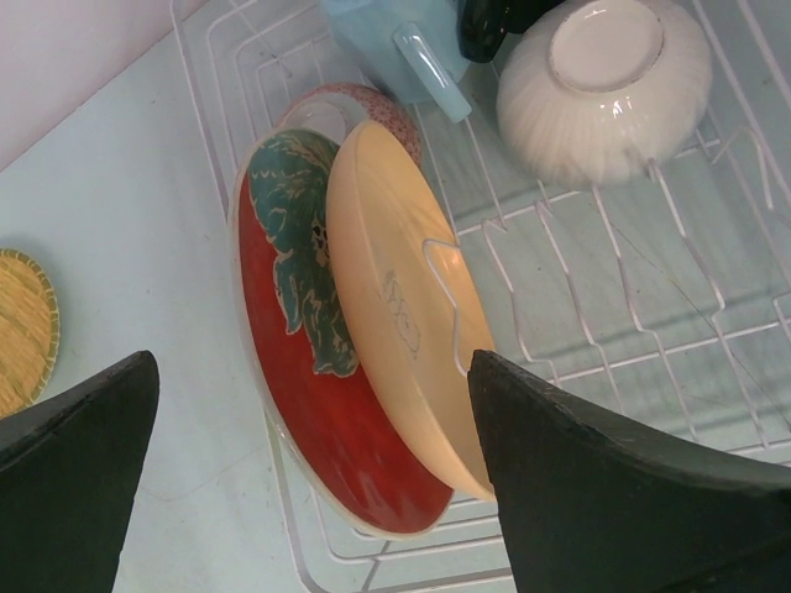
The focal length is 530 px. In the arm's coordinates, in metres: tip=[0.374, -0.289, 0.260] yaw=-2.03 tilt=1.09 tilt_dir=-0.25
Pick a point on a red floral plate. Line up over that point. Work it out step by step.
Red floral plate: pixel (368, 476)
Spot straight below the gripper: (367, 367)
Error right in the picture ~ -0.014 m
Error up in the picture ~ -0.047 m
Picture right, in the arm's axes = (cos(yaw), sin(yaw)) = (cos(-2.03), sin(-2.03)) = (-0.443, -0.896)
Picture up, in the arm's axes = (-sin(yaw), cos(yaw)) = (0.896, -0.443)
Move = error right * picture right + error up * picture up = -0.014 * (-0.443, -0.896) + (-0.047) * (0.896, -0.443) = (-0.036, 0.033) m
Goal = tip + move = (0.374, -0.289) + (-0.036, 0.033) = (0.338, -0.256) m
Distance to move = sqrt((-0.036)**2 + 0.033**2) = 0.049 m
Lined up to begin with (within 0.02 m)? 0.049 >= 0.02, so no
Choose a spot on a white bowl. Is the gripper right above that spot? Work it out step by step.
White bowl: pixel (606, 80)
Spot straight below the gripper: (367, 367)
Error right in the picture ~ 0.104 m
Error up in the picture ~ 0.149 m
Picture right, in the arm's axes = (cos(yaw), sin(yaw)) = (cos(-2.03), sin(-2.03)) = (-0.443, -0.896)
Picture up, in the arm's axes = (-sin(yaw), cos(yaw)) = (0.896, -0.443)
Move = error right * picture right + error up * picture up = 0.104 * (-0.443, -0.896) + 0.149 * (0.896, -0.443) = (0.087, -0.159) m
Goal = tip + move = (0.374, -0.289) + (0.087, -0.159) = (0.461, -0.448) m
Distance to move = sqrt(0.087**2 + (-0.159)**2) = 0.181 m
Lined up (within 0.02 m)? 0.181 >= 0.02, so no
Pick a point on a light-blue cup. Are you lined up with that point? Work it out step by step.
Light-blue cup: pixel (398, 36)
Spot straight below the gripper: (367, 367)
Error right in the picture ~ -0.001 m
Error up in the picture ~ 0.190 m
Picture right, in the arm's axes = (cos(yaw), sin(yaw)) = (cos(-2.03), sin(-2.03)) = (-0.443, -0.896)
Picture up, in the arm's axes = (-sin(yaw), cos(yaw)) = (0.896, -0.443)
Move = error right * picture right + error up * picture up = -0.001 * (-0.443, -0.896) + 0.190 * (0.896, -0.443) = (0.171, -0.083) m
Goal = tip + move = (0.374, -0.289) + (0.171, -0.083) = (0.545, -0.372) m
Distance to move = sqrt(0.171**2 + (-0.083)**2) = 0.190 m
Lined up (within 0.02 m)? 0.190 >= 0.02, so no
